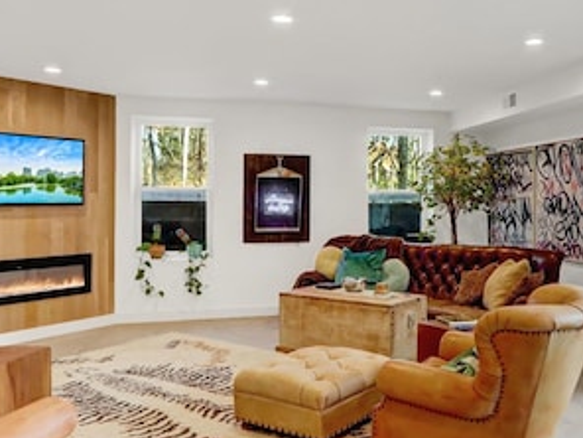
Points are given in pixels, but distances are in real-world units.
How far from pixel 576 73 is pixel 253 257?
408 centimetres

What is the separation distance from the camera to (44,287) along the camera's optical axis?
258 inches

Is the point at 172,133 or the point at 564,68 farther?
the point at 172,133

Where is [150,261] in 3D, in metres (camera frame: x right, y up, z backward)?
(-1.46, -0.44, -6.96)

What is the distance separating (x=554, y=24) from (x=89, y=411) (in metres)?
3.84

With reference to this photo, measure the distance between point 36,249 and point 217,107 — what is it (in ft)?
7.53

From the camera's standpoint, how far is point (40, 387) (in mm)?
3975

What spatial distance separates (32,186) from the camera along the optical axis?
636 centimetres

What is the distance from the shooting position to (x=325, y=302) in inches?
197

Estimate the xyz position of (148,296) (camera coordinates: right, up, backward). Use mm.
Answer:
(-1472, -822, -6971)

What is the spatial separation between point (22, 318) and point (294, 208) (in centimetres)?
285

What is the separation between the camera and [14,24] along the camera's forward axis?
4.27m

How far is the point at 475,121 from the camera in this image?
21.4ft

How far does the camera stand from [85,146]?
6.72m

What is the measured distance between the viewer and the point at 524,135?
619cm

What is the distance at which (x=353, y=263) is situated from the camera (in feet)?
19.1

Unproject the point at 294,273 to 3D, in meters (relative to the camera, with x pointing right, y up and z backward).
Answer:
(0.08, -0.62, -7.16)

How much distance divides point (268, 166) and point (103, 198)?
1750 millimetres

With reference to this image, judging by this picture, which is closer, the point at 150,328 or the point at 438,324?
the point at 438,324

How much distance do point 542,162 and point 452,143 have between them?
5.29 ft

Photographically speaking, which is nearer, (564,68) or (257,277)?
(564,68)
